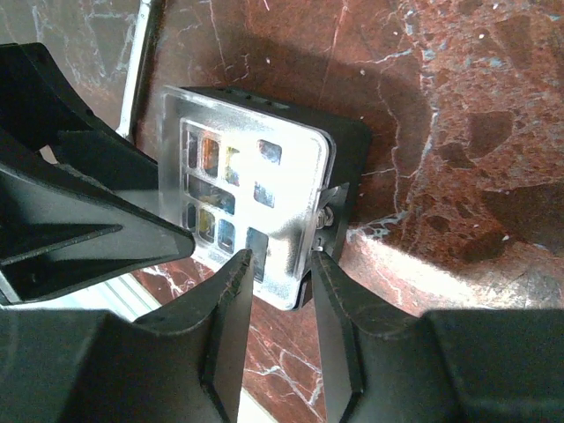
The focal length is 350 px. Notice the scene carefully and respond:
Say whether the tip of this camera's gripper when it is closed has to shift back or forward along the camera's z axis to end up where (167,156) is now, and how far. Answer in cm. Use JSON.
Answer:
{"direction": "forward", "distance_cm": 1.9}

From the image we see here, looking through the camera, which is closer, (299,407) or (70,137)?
(70,137)

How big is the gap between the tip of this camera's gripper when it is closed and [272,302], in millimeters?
25

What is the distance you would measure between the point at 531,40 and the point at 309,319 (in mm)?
160

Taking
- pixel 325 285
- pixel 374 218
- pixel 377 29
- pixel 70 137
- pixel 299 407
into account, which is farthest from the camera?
pixel 299 407

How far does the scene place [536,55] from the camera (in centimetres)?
10.5

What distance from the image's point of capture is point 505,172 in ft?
0.391

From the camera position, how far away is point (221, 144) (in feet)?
0.483

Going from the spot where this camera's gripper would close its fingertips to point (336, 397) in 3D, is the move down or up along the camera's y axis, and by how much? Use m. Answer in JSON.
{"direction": "down", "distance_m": 0.019}

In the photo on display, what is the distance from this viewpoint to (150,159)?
7.60 inches

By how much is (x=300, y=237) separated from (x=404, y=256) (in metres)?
0.049

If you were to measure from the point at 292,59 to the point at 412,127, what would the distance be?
2.46 inches

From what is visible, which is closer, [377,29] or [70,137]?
[377,29]

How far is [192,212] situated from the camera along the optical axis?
0.567 ft

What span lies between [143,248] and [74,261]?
0.108ft

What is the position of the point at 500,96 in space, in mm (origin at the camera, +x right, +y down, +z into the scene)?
(72, -39, 114)

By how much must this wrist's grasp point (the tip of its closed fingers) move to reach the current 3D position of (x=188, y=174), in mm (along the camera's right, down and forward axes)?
(-40, -37, 16)

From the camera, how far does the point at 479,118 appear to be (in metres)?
0.119

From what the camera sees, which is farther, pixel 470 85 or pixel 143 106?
pixel 143 106

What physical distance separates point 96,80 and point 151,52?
0.248ft

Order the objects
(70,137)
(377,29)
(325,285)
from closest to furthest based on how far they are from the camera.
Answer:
1. (325,285)
2. (377,29)
3. (70,137)

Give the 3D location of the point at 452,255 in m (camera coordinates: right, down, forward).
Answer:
(0.068, 0.017, 0.139)

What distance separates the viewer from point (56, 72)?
179 mm

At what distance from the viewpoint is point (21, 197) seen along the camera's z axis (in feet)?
0.456

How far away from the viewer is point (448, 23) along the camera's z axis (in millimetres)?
116

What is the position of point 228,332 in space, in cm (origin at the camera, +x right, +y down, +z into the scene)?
(-1.3, 2.7, 7.8)

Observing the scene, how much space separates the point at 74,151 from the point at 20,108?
29 mm
